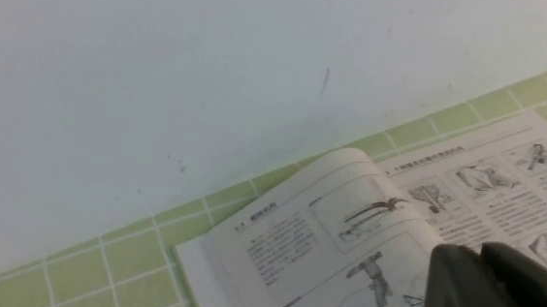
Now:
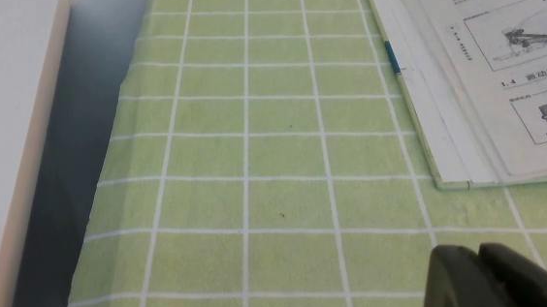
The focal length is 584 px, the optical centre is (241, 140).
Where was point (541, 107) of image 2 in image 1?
out of view
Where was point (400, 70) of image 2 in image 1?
out of view
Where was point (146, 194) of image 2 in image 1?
out of view
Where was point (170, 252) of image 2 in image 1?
out of view
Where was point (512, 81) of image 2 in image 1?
out of view
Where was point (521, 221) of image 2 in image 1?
out of view
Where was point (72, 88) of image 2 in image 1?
out of view
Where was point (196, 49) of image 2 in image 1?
out of view
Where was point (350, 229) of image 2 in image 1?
out of view
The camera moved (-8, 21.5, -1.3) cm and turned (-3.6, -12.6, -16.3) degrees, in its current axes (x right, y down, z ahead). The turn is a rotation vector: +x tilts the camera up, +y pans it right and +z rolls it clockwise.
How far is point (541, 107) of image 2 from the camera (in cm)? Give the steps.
In image 1: out of view, so can't triangulate
Depth ≈ 38.3 cm
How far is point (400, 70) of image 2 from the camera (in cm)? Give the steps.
In image 1: out of view, so can't triangulate
Depth ≈ 44.0 cm
